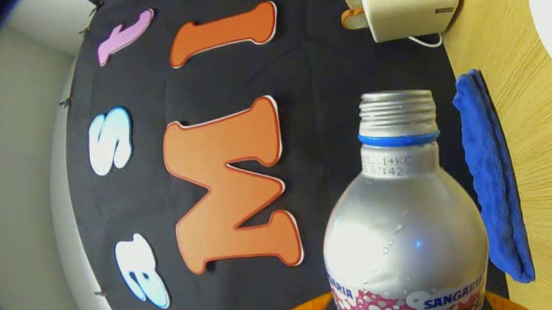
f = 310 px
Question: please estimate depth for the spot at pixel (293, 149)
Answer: 57.3 centimeters

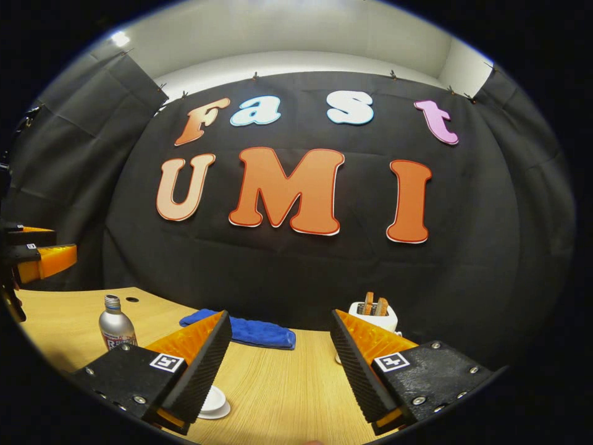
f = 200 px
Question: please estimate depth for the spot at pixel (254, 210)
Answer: 61.8 centimeters

